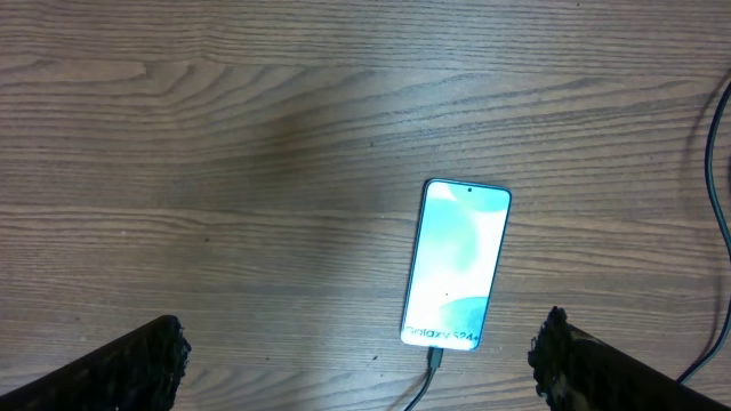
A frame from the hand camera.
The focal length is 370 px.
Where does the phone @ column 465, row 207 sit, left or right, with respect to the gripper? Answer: Right, no doubt.
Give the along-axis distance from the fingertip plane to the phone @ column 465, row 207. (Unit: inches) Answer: 8.5 in forward.
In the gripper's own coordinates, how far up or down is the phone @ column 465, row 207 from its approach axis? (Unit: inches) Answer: It's 2.7 in down in the gripper's frame.
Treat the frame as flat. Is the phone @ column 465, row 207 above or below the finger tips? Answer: In the frame, the phone @ column 465, row 207 is above the finger tips.
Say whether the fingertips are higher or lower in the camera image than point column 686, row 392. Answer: In the camera image, the fingertips appear higher than point column 686, row 392.
